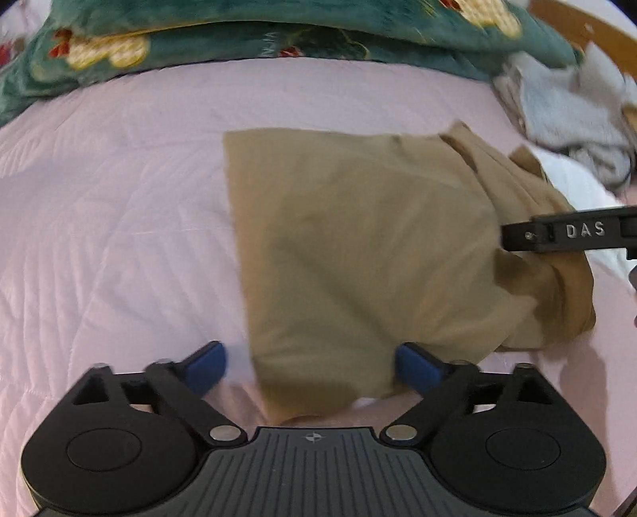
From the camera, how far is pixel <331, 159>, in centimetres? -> About 16.4 cm from the camera.
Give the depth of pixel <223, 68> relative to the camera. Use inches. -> Roughly 16.3 in from the viewpoint.
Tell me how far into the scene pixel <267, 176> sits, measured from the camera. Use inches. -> 6.3 in from the camera.
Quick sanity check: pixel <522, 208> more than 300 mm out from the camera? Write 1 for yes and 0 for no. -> 0
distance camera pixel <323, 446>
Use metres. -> Looks like 0.058 m.
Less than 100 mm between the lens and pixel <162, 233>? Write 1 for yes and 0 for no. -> 0
